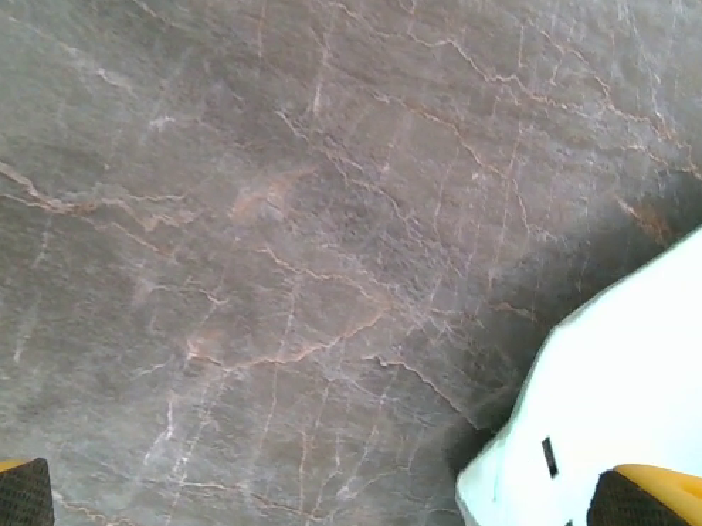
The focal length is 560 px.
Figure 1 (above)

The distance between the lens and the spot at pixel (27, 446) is 0.127 m.
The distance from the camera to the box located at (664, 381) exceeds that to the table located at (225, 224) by 0.093 m.
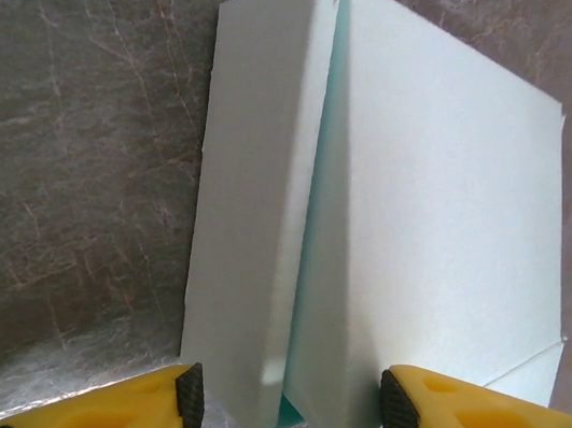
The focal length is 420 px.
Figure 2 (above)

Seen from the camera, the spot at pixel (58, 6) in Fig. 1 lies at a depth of 0.121 m.
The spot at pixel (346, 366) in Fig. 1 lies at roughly 0.169 m from the camera.
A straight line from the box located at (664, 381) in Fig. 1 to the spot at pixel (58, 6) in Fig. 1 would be 0.252 m long.
